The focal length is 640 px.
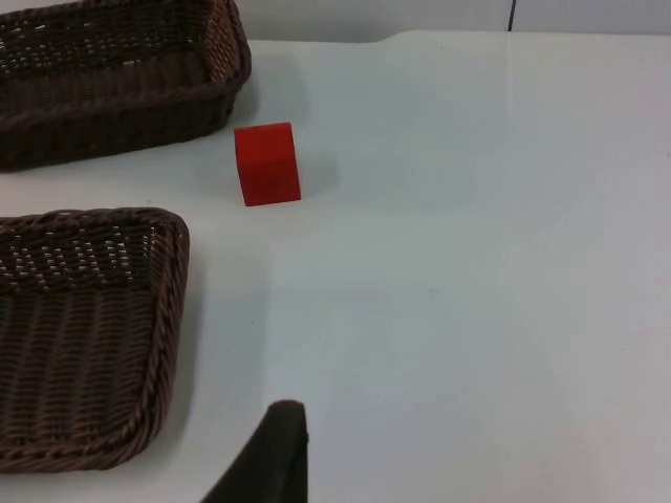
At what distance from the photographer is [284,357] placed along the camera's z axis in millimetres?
456

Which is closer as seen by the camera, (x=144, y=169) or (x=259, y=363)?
(x=259, y=363)

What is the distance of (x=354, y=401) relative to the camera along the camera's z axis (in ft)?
1.412

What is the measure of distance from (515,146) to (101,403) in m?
0.414

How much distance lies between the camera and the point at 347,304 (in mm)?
483

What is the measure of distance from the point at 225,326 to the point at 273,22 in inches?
16.63

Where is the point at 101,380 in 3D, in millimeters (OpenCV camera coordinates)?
(-158, 76, 437)

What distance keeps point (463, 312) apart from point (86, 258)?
11.17 inches

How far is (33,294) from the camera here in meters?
0.491

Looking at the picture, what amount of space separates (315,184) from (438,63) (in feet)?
0.731

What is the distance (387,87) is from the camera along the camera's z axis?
660mm

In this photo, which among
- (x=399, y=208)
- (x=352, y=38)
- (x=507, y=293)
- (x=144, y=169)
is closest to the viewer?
(x=507, y=293)

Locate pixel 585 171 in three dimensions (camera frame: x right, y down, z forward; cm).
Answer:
(22.1, -8.6, 56.6)

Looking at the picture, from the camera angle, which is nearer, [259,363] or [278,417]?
[278,417]

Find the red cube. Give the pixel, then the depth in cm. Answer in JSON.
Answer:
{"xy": [265, 165], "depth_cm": 52.4}

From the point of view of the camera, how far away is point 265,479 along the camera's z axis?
0.281 ft

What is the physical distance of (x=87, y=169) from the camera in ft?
1.964

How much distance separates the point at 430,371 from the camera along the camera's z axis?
442 mm
